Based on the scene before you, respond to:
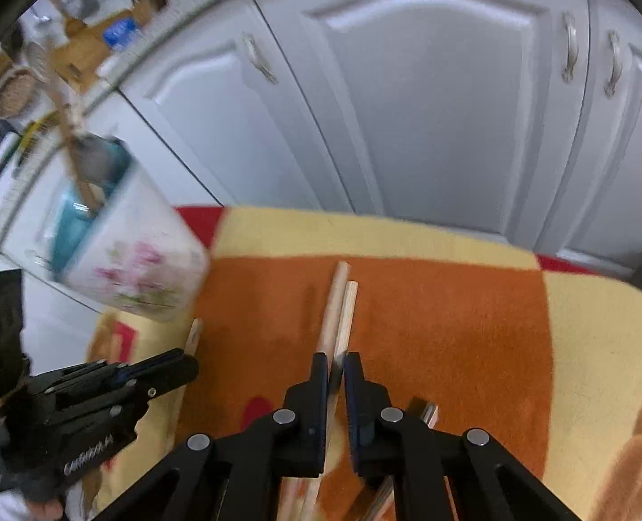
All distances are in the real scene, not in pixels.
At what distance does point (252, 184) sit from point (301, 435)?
2.376ft

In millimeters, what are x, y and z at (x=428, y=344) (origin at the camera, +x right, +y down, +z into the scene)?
(60, 46, 141)

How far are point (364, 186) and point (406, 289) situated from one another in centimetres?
46.1

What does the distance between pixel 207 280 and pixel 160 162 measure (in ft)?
2.001

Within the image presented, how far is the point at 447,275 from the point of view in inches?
6.18

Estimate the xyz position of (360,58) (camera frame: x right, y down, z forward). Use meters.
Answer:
(0.053, -0.298, 0.321)

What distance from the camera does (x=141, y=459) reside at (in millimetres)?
159

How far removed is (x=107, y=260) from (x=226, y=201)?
2.434 feet

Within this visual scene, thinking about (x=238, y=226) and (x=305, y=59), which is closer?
(x=238, y=226)

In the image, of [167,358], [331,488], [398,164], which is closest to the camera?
[331,488]

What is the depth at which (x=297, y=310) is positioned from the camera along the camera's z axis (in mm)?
182

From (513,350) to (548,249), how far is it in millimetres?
564

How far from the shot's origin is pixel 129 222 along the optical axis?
0.155 meters

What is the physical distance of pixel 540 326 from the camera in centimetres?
11.9

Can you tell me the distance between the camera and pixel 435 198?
0.529 m

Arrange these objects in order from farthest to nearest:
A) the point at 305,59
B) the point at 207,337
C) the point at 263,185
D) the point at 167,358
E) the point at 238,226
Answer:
the point at 263,185 → the point at 305,59 → the point at 238,226 → the point at 207,337 → the point at 167,358

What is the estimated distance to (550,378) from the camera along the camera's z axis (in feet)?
0.336

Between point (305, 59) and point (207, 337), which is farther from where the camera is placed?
point (305, 59)

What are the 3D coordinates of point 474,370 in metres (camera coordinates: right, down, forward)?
(0.083, 0.057, 0.123)

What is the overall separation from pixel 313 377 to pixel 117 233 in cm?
15.6

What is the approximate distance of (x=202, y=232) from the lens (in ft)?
0.897

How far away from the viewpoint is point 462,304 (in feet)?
0.474

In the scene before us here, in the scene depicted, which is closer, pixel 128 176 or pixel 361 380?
pixel 361 380
